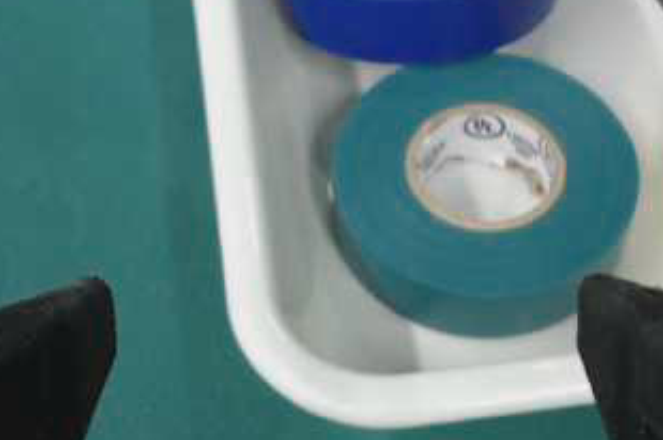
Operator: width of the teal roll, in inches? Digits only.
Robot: 2.7
